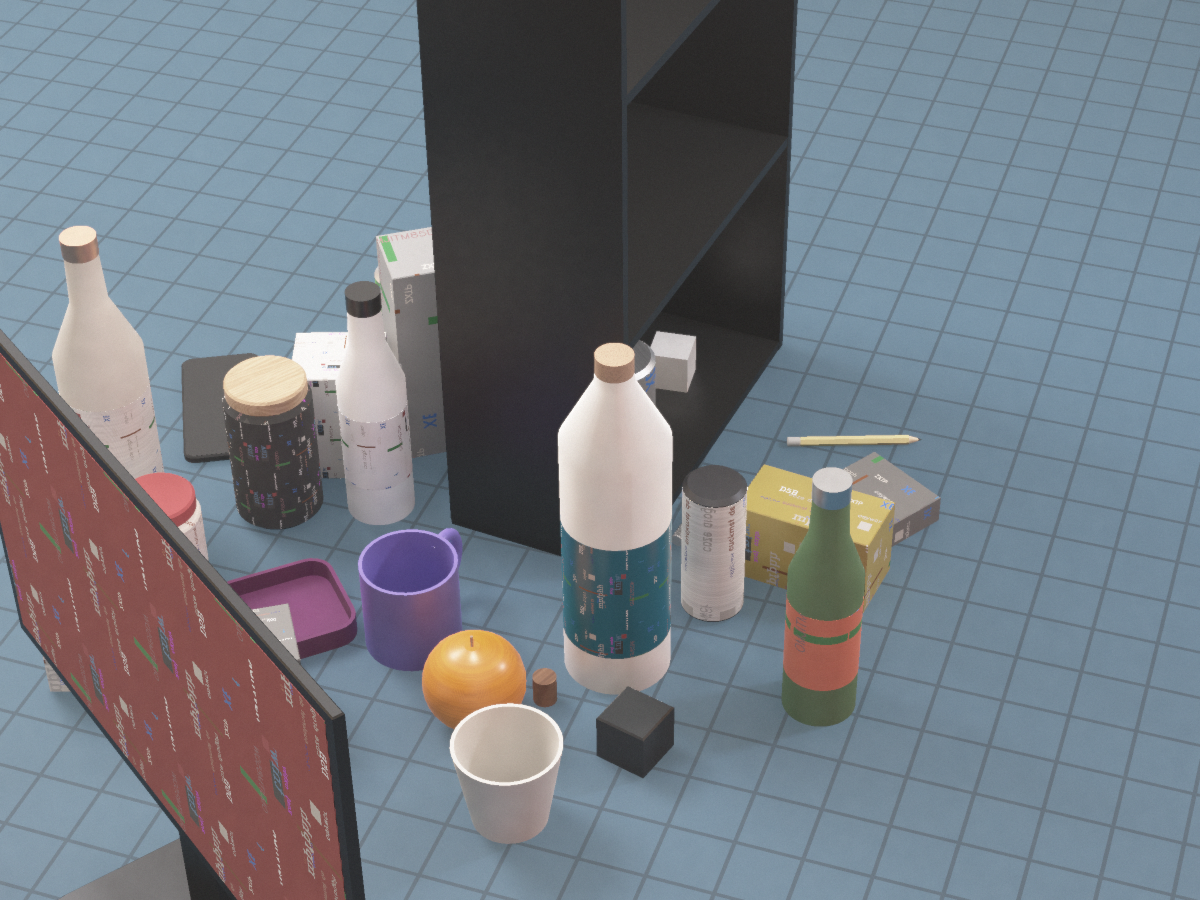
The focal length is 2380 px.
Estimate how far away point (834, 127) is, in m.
2.63
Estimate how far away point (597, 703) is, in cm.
193.4
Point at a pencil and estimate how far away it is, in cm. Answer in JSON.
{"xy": [851, 440], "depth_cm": 218.7}
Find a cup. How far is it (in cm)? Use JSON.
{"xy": [507, 757], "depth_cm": 184.5}
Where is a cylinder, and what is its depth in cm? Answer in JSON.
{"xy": [544, 687], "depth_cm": 191.7}
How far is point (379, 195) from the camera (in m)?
2.54
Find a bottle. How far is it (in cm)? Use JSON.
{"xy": [104, 361], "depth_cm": 197.5}
